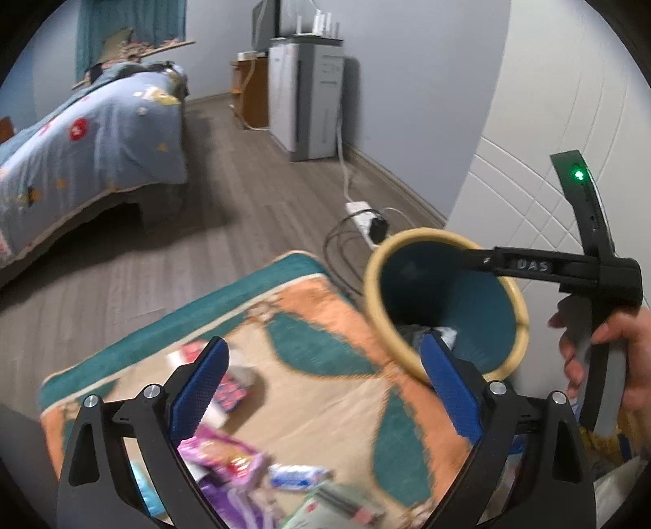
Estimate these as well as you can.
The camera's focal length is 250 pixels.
Prompt: Out of point (215, 156) and point (291, 216), which is closer in?
Response: point (291, 216)

Prompt: Give an estimate of the distance between point (379, 467) and point (427, 295). I need it in cm. Just the number.
Response: 35.2

Prompt: Okay, point (424, 234) versus point (379, 467): which one's closer to the camera?
Response: point (379, 467)

Prompt: distance from camera to point (427, 295), in cm? Just the number.
Response: 47.0

Prompt: Camera-to-point (245, 99) range, in cm? Just the number.
Response: 126.5

Prompt: Point (265, 348) — depth, in cm? Just the number.
Response: 26.4

